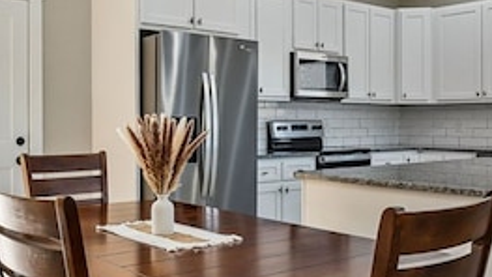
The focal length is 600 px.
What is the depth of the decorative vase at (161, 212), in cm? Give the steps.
Edge pixels: (162, 194), (162, 235)
Real span ≈ 13.5 cm
Span in pixels = 235 − 194 = 41 px
Depth = focal length × real span ÷ span in pixels = 600 × 13.5 ÷ 41 = 197.6 cm
